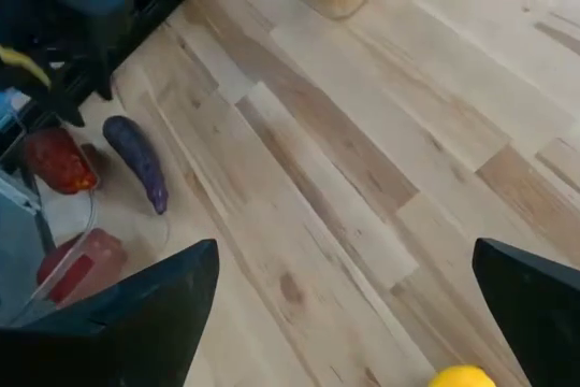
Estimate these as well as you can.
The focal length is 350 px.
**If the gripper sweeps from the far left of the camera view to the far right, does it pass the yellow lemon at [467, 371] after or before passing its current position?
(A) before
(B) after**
B

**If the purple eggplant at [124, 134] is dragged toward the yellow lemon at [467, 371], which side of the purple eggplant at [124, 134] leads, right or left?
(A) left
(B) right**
B

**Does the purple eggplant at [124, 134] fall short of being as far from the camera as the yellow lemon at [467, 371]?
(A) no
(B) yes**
A

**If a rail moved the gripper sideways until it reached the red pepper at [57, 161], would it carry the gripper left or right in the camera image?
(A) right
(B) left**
B

